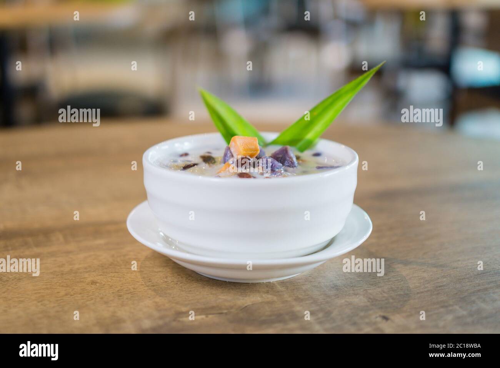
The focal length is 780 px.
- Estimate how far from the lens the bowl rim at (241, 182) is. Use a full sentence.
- The bowl rim at (241, 182) appears at a camera distance of 43.2 cm.
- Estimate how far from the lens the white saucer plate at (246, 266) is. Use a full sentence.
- The white saucer plate at (246, 266) appears at a camera distance of 43.6 cm.
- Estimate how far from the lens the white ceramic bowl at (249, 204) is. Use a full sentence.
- The white ceramic bowl at (249, 204) appears at a camera distance of 43.5 cm.
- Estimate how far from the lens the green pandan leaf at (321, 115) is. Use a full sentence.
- The green pandan leaf at (321, 115) appears at a camera distance of 54.4 cm.
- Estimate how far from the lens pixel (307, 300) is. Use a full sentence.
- Pixel (307, 300) appears at a camera distance of 44.6 cm.
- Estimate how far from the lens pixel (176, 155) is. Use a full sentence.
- Pixel (176, 155) appears at a camera distance of 51.9 cm.
